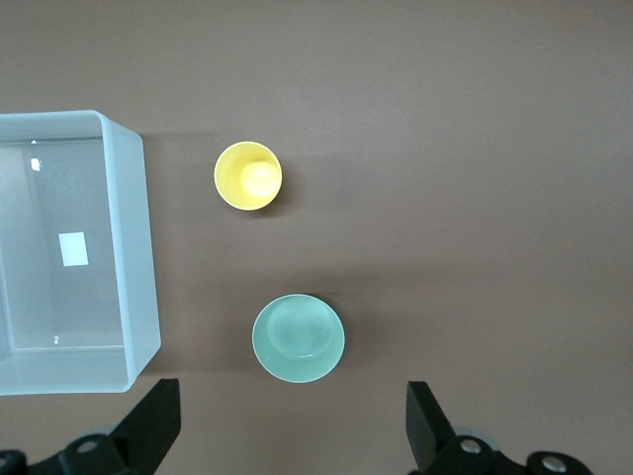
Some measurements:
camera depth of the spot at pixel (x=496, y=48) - 18.8 inches.
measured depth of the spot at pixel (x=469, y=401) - 21.6 inches.
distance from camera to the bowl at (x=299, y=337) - 21.1 inches.
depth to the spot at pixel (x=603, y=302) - 20.7 inches.
